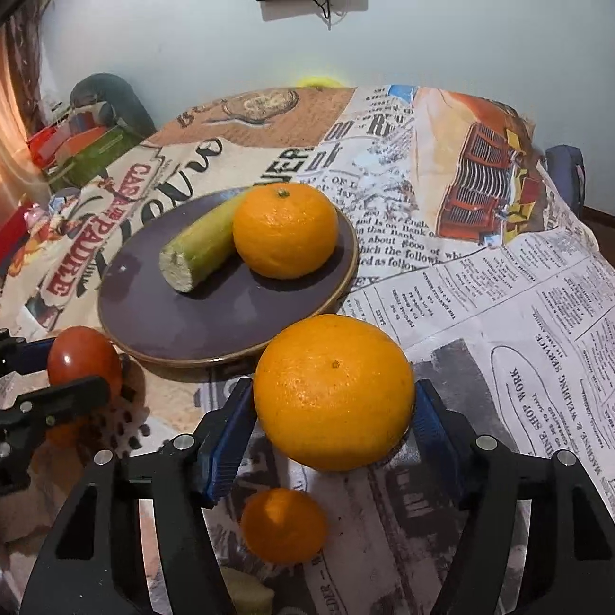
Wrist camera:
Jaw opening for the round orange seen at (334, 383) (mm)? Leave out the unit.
60
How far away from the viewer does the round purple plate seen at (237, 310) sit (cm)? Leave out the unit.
17.4
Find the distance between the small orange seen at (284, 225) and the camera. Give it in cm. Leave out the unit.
15.7
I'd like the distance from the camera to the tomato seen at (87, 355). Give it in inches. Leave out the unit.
4.3
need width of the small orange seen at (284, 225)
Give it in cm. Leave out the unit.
6.5
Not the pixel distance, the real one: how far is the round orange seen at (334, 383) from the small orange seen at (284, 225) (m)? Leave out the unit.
0.099
